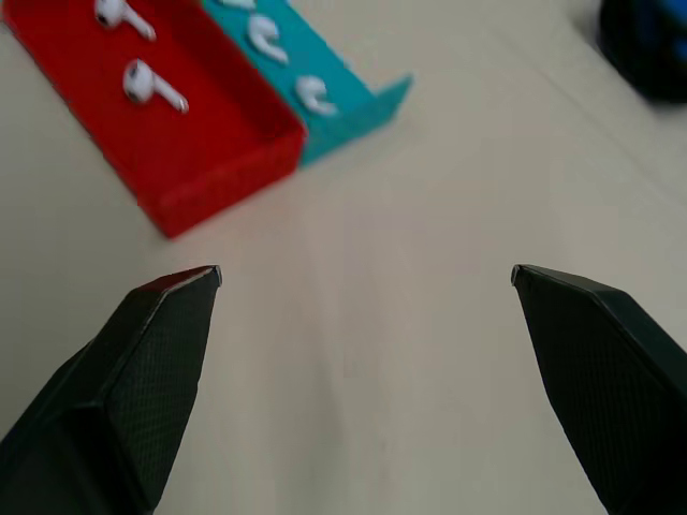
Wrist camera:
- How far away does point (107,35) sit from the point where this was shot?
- 26.4 centimetres
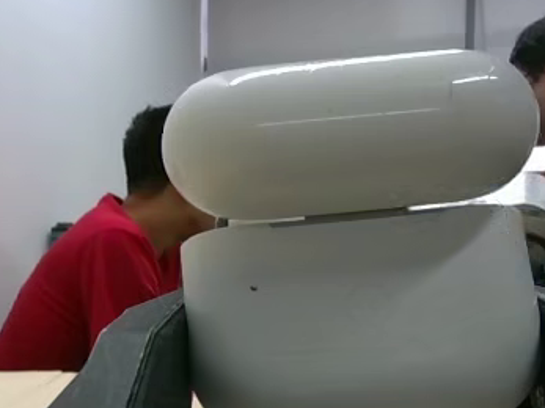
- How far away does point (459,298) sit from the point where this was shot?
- 8.6 centimetres
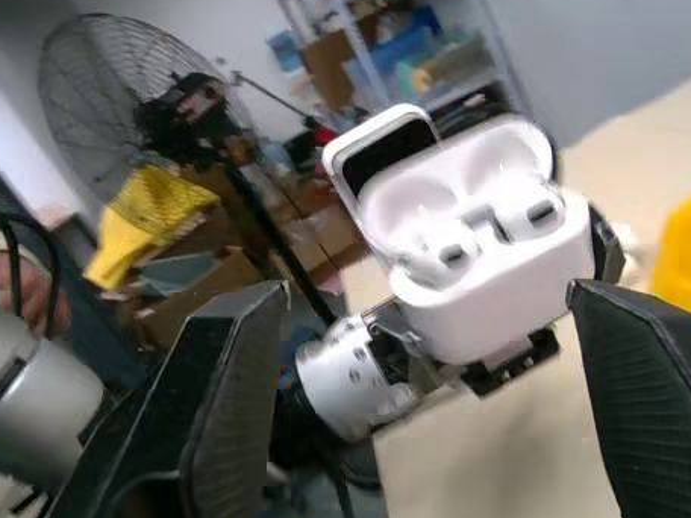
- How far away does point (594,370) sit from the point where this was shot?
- 9.3 centimetres
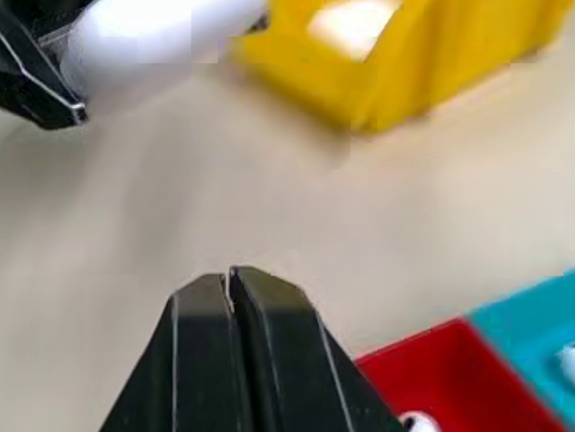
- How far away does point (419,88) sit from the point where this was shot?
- 35.2 centimetres
